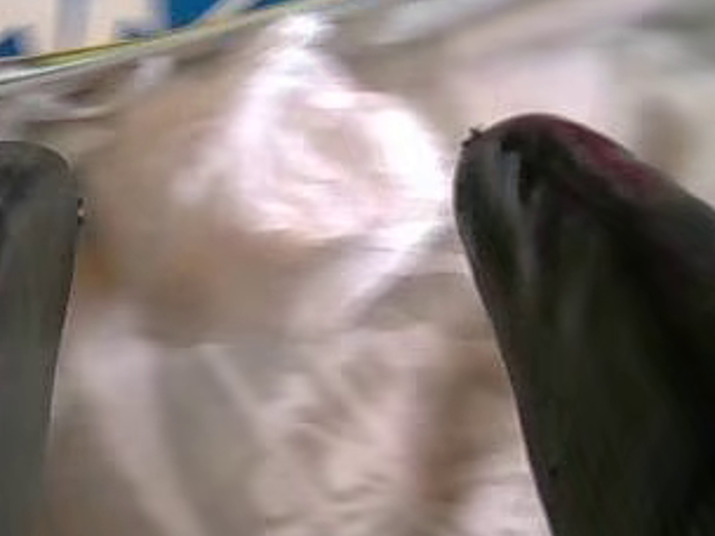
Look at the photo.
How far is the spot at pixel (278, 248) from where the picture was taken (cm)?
14.1

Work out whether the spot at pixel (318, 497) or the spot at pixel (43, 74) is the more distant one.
spot at pixel (318, 497)

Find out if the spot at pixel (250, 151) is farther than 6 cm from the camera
Yes

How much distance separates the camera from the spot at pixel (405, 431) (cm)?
14.9

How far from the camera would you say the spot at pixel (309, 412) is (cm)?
14.5

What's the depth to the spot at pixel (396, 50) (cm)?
14.8

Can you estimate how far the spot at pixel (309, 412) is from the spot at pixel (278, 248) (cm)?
2.6

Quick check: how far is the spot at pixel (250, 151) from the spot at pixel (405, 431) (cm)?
5.0

